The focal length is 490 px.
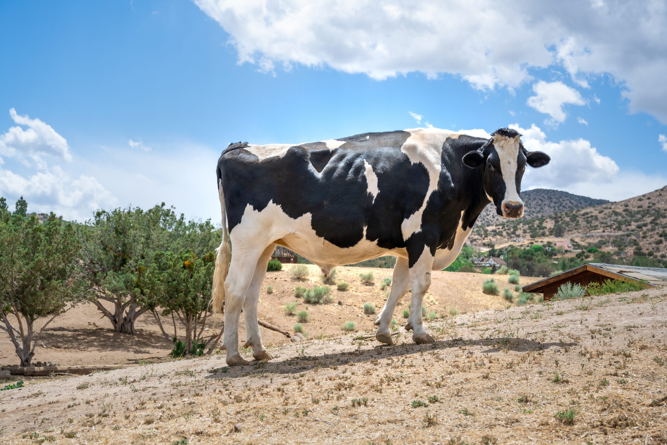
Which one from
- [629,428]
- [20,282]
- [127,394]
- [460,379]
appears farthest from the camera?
[20,282]

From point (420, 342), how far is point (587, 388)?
10.2ft

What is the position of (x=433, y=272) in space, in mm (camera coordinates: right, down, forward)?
(7344, 3658, 36062)

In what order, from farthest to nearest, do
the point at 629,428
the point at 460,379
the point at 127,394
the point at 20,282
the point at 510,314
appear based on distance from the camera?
the point at 20,282 → the point at 510,314 → the point at 127,394 → the point at 460,379 → the point at 629,428

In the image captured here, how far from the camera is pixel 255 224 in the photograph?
7.17 m

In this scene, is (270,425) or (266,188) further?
(266,188)

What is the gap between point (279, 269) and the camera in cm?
3525

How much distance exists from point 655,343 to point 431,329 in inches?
151

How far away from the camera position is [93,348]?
818 inches

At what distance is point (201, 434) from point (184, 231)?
908 inches

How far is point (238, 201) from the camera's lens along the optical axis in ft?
23.9

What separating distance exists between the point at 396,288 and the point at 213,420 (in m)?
4.08

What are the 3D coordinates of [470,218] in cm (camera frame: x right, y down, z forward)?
(224, -7, 801)

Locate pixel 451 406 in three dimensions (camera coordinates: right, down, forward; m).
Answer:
(1.05, 1.63, 4.34)

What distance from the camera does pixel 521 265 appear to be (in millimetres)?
53344

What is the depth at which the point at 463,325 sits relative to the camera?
9.15 metres

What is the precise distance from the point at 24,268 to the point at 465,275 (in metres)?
30.2

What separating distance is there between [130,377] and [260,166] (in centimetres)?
394

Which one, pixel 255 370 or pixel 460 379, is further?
pixel 255 370

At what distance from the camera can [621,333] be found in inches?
253

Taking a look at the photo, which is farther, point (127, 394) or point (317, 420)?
point (127, 394)

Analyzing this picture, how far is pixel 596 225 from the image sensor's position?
2968 inches

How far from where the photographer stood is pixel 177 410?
500 centimetres
